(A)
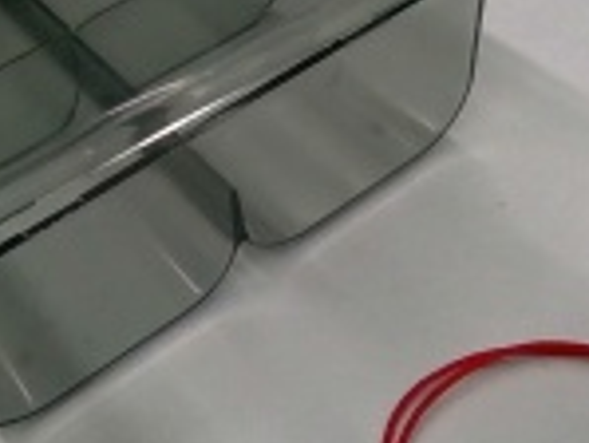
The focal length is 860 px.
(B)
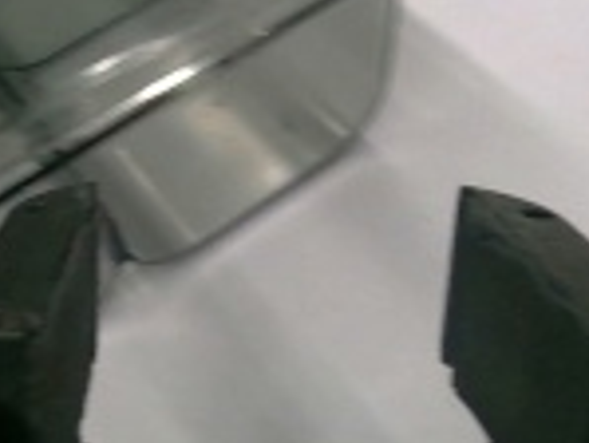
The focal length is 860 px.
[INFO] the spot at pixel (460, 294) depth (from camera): 3.8 inches
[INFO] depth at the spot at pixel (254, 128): 5.7 inches
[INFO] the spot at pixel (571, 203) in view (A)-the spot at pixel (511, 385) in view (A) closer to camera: The spot at pixel (511, 385) in view (A)
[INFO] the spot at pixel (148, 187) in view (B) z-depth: 5.3 inches
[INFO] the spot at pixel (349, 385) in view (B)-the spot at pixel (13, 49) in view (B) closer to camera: The spot at pixel (349, 385) in view (B)
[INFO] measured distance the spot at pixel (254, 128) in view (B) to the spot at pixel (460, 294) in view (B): 2.3 inches
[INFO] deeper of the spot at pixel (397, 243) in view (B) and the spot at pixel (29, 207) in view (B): The spot at pixel (397, 243) in view (B)
